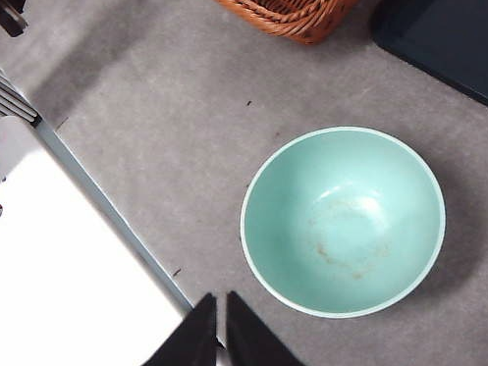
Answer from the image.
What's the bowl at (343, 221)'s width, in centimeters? 12.1 cm
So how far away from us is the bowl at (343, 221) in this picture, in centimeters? 31.9 cm
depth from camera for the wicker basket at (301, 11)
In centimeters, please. 31.7 cm
